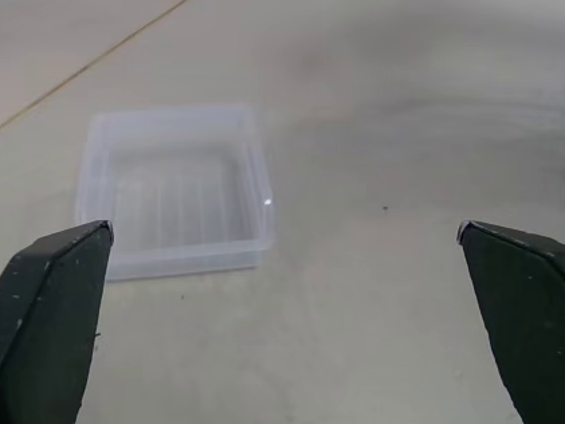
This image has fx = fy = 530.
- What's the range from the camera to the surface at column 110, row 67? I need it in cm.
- 43.2 cm, roughly.
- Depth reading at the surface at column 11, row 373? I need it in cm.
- 5.8 cm, roughly.
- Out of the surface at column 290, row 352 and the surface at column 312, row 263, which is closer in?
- The surface at column 290, row 352 is closest.
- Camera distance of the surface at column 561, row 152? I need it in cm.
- Estimated at 37.2 cm.
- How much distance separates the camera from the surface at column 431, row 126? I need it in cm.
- Approximately 38.5 cm.
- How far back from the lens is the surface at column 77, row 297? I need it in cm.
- That's 8.0 cm.
